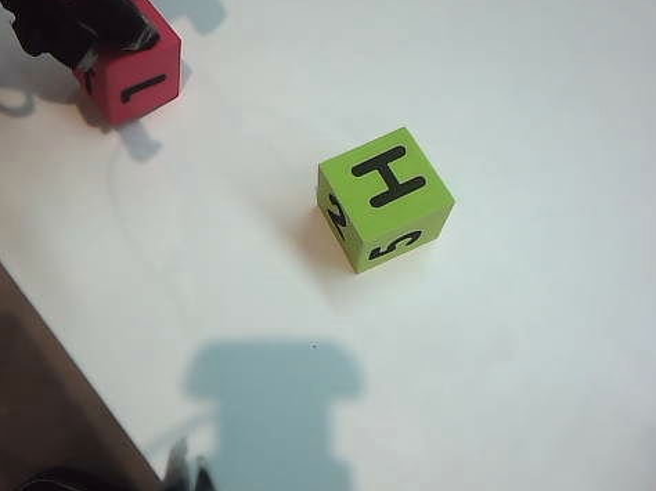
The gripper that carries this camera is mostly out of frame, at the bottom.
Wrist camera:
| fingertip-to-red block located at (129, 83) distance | 0.313 m |
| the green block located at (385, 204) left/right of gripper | right |
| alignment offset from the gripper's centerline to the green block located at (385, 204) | 0.072 m to the right; 0.069 m down |
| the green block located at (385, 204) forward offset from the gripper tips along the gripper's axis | 0.218 m |
